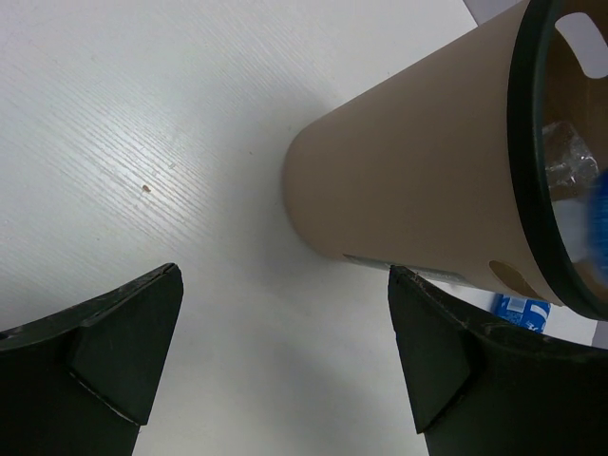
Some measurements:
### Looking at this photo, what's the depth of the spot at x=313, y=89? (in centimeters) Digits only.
38.9

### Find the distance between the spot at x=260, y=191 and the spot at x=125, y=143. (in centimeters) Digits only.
12.4

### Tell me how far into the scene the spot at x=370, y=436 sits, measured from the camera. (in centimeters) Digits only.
43.1

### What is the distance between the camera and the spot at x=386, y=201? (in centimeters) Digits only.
23.7

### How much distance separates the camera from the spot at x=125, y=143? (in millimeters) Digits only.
295

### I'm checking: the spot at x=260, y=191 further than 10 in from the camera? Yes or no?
Yes.

